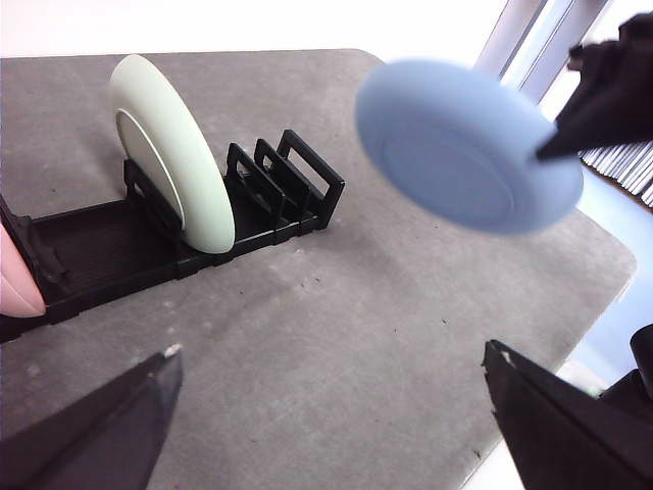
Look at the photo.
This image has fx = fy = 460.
fingertips to the blue plate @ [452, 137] under 0.6 m? Reply YES or NO.

YES

